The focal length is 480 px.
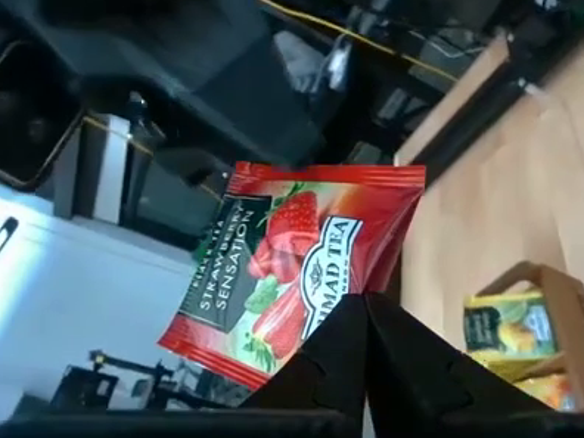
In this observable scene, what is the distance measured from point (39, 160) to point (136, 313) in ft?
15.311

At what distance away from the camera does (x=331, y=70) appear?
2339 millimetres

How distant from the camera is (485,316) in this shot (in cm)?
39.0

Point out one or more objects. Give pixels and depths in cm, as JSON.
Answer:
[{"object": "red strawberry tea sachet", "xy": [297, 261], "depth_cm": 13.2}]

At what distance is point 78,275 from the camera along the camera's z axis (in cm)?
451.4

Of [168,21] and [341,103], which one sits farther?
[341,103]

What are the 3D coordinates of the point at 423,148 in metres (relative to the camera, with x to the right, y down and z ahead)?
(0.235, -0.125, 0.838)

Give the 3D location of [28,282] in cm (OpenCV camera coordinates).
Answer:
(-233.7, 56.8, 438.0)

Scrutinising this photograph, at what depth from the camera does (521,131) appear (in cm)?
58.6

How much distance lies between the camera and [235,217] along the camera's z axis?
0.153 meters

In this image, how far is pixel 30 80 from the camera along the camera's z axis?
18.0 cm

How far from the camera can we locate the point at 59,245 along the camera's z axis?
14.931 ft

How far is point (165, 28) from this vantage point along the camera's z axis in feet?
0.455

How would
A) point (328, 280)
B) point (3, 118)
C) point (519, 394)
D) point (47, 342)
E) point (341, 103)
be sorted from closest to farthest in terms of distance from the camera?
point (519, 394), point (328, 280), point (3, 118), point (341, 103), point (47, 342)

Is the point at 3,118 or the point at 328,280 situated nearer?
the point at 328,280

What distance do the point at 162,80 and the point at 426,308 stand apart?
1.903ft

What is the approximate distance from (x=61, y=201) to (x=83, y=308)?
3.329ft

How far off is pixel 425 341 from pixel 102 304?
15.804 ft
